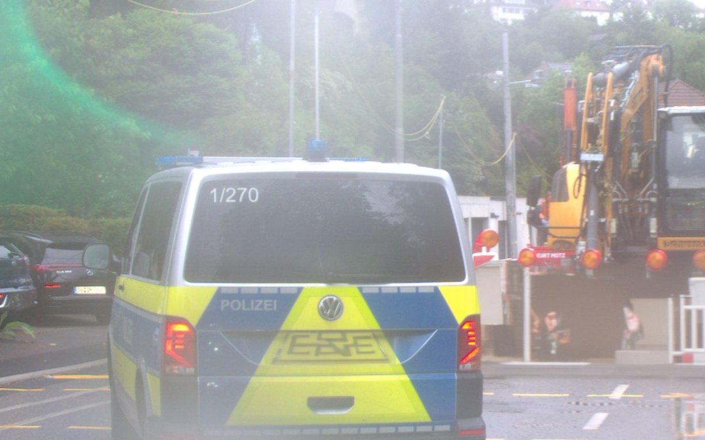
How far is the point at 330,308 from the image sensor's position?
10089 mm

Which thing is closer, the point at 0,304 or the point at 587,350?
the point at 587,350

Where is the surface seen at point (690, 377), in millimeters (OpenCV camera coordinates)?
(3529, 1632, 20422)

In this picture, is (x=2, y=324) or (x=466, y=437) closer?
(x=466, y=437)

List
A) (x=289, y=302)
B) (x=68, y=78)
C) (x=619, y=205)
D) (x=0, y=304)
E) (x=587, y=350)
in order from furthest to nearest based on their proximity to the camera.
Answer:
(x=0, y=304) → (x=68, y=78) → (x=619, y=205) → (x=587, y=350) → (x=289, y=302)

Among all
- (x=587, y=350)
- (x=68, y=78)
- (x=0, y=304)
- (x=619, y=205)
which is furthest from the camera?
(x=0, y=304)

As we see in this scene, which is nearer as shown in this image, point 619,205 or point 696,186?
point 619,205

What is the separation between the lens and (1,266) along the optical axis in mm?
26289

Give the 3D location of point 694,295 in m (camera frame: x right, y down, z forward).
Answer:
(4.24, 0.93, 24.21)

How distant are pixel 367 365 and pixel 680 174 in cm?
1555

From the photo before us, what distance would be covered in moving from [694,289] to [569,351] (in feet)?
11.5

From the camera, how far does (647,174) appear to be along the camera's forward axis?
2619cm

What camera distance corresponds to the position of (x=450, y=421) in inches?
404

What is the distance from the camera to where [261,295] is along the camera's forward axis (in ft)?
33.1

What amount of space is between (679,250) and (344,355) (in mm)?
16071

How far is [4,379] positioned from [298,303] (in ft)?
34.9

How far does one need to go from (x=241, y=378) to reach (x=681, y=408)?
25.7ft

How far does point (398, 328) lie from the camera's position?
10145 millimetres

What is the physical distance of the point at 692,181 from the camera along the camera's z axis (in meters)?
25.2

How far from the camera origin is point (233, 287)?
1005 cm

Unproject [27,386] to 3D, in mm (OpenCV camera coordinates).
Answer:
(-3256, 1663, 19838)

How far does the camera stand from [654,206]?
26.2 metres

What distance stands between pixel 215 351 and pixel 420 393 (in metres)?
1.07
